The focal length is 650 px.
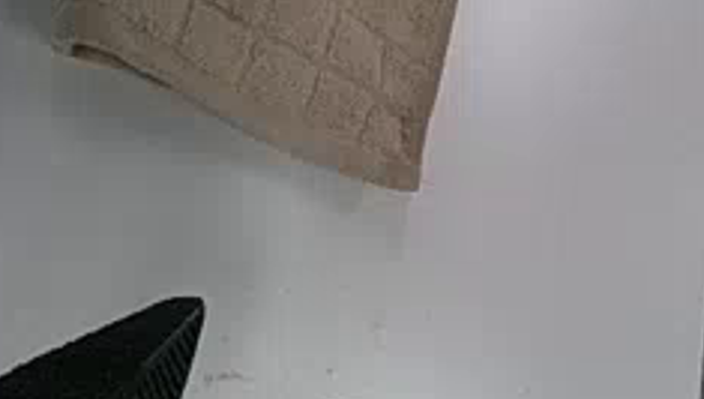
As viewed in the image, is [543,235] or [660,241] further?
[660,241]

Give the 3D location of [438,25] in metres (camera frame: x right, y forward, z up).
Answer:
(0.043, 0.312, 0.086)

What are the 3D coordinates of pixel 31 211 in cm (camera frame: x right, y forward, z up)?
(-10.5, 23.6, -0.3)

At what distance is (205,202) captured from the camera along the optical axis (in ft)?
0.868

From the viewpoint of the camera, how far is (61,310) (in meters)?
0.240

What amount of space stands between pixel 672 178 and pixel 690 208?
0.091 ft

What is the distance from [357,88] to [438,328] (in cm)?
12.0

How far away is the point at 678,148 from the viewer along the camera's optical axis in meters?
0.421

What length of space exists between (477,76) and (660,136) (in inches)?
6.37

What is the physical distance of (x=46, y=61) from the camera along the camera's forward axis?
240mm

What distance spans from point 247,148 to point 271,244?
1.58 inches

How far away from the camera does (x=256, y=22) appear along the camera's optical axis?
269mm

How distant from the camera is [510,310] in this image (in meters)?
0.338

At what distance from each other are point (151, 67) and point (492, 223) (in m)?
0.182

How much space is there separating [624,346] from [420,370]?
15.0 centimetres

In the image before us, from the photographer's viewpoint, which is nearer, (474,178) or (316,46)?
(316,46)

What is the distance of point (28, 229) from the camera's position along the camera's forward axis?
0.236 meters

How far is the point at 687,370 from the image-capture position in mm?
409

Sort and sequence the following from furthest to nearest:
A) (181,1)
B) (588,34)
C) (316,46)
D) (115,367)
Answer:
1. (588,34)
2. (316,46)
3. (181,1)
4. (115,367)

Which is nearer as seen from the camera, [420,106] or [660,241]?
[420,106]

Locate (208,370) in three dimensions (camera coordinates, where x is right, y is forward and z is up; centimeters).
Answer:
(-5.2, 26.2, -6.3)

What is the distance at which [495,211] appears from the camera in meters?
0.337

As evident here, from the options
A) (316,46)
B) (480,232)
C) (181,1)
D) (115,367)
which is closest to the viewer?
(115,367)
